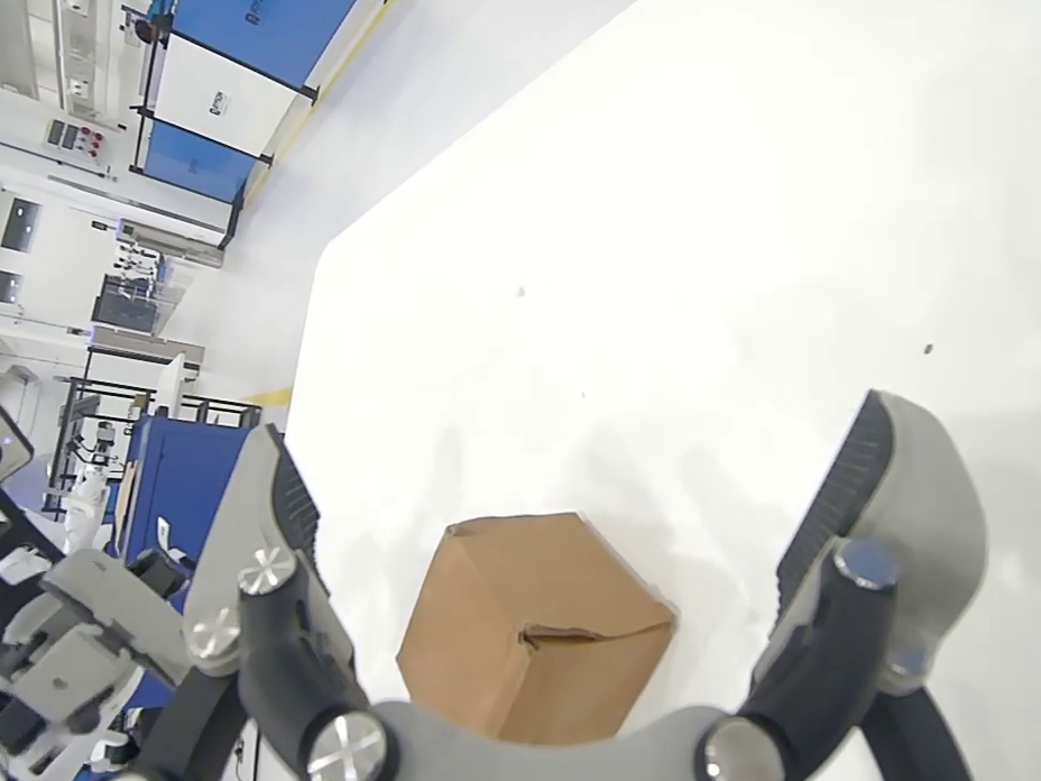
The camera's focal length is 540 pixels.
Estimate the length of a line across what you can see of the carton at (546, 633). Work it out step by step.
True span ~ 11.2 cm
Edges: (426, 573), (646, 684)
Span in the image = sqrt((646 - 426)**2 + (684 - 573)**2) = 246 px
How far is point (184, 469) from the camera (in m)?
1.241
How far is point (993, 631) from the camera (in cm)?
15.9
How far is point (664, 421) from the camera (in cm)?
26.8
